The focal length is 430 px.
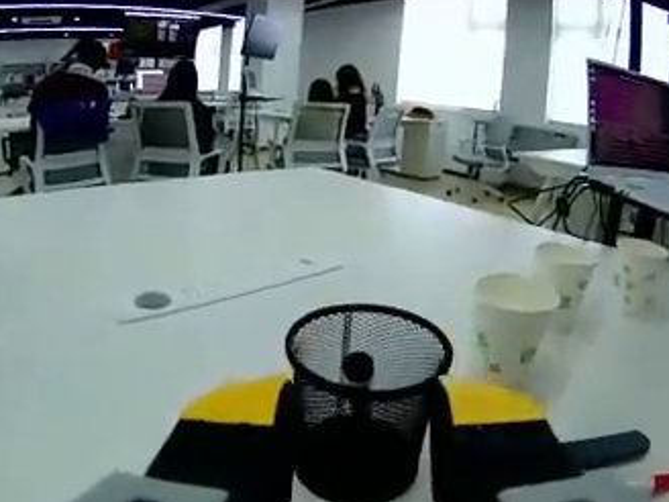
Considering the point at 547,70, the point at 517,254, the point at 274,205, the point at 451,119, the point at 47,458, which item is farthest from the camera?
the point at 451,119

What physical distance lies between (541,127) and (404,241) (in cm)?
431.1

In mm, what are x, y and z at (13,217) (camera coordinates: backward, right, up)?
(-623, -584, 38)

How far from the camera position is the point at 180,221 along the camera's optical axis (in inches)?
27.79

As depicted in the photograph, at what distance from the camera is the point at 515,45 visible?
4.229 m

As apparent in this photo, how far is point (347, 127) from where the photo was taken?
3.484 m

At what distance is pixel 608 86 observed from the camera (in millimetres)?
724

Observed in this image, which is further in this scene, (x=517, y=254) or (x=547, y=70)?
(x=547, y=70)

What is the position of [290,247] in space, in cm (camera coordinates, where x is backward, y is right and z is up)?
(-63.2, -6.4, 0.4)

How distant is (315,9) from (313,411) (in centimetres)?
661.6

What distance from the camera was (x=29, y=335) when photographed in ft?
1.107

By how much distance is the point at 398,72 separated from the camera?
5.214 metres

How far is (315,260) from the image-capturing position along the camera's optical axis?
1.939ft

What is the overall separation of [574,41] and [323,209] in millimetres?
4416

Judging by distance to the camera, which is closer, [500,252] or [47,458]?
[47,458]

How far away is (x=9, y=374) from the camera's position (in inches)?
11.03

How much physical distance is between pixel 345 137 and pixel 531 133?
7.244 feet

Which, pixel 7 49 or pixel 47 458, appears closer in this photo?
pixel 47 458

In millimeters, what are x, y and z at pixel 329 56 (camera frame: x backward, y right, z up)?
(-5741, -90, 2775)

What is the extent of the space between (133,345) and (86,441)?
12.8 centimetres

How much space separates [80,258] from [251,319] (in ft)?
0.908

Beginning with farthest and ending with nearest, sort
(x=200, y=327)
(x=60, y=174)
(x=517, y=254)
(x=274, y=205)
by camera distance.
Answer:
(x=60, y=174) → (x=274, y=205) → (x=517, y=254) → (x=200, y=327)

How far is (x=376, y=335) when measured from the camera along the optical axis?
0.881ft
